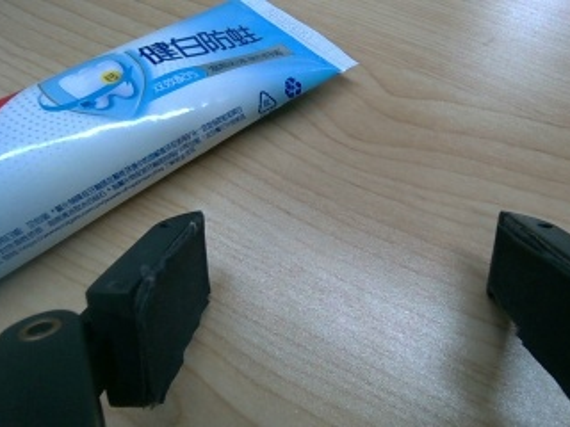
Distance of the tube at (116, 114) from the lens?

Approximately 107 millimetres.

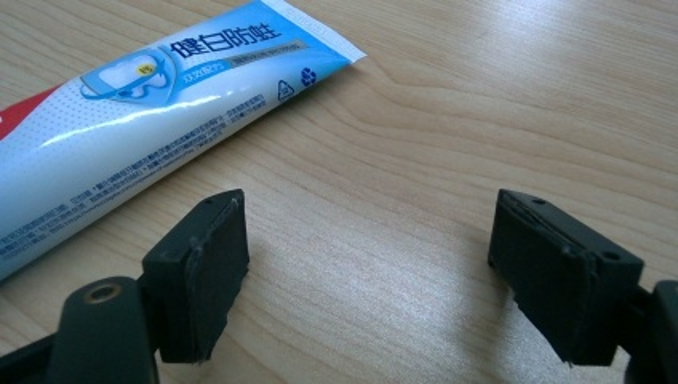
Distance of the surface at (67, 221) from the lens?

Approximately 96 millimetres.

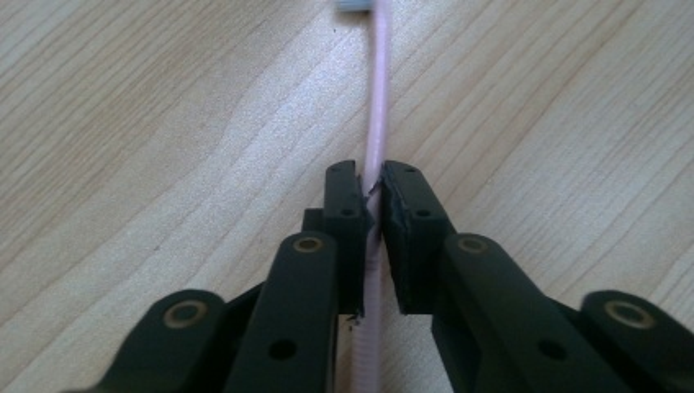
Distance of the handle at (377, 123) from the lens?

Approximately 114 millimetres.

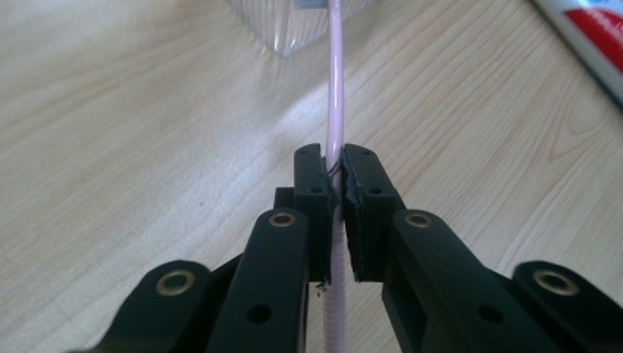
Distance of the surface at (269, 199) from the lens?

Approximately 174 millimetres.

